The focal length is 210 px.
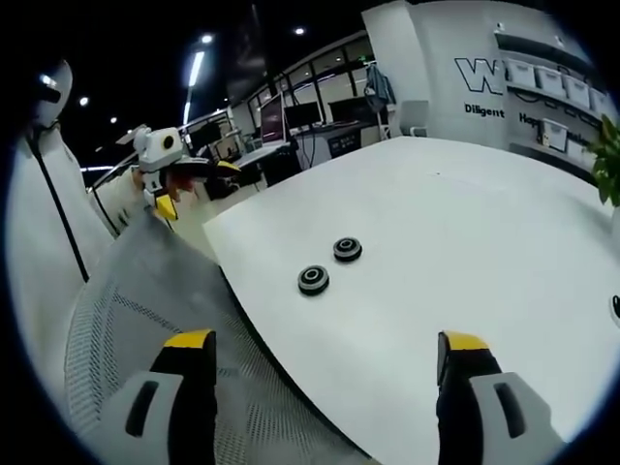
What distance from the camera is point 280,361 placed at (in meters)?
0.196

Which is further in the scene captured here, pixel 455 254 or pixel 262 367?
pixel 455 254

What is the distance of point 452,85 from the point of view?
1446 millimetres

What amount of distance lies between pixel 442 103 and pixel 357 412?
8.688 feet

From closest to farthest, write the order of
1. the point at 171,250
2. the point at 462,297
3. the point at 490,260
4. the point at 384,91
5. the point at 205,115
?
the point at 462,297, the point at 490,260, the point at 171,250, the point at 384,91, the point at 205,115

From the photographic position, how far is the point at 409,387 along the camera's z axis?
0.140 m

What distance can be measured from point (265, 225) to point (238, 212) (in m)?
0.176

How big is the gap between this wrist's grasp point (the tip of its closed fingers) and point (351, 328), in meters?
0.103

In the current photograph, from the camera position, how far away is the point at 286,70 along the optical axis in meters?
3.515

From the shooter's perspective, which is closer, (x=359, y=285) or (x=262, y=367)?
(x=262, y=367)

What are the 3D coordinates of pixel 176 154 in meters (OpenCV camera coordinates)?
(-0.247, -0.145, 0.272)

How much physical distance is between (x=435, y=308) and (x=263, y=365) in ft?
0.723

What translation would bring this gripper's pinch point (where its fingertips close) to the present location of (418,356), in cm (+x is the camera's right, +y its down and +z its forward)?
(9.6, 5.7, 3.8)

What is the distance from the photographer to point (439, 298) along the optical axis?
0.209 meters

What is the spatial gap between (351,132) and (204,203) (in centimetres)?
299.4

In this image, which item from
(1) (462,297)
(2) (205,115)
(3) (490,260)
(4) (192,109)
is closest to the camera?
(1) (462,297)

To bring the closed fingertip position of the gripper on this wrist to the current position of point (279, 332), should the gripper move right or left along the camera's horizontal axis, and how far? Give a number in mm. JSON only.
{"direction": "left", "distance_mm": 53}

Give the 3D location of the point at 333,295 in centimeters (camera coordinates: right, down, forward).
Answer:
(1.9, 7.6, 26.0)

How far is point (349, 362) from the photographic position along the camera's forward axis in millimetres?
180

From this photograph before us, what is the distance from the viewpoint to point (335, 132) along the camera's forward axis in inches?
82.11

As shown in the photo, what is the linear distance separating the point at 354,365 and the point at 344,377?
0.016m

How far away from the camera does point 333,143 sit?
214.8 centimetres

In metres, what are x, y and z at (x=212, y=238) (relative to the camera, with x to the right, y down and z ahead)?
(-0.283, 0.002, 0.493)

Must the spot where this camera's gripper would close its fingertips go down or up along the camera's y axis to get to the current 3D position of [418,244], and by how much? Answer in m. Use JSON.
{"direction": "up", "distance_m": 0.051}

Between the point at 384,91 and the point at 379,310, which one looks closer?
the point at 379,310

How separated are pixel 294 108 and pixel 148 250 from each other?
287.1 cm

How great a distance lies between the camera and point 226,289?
1.134 feet
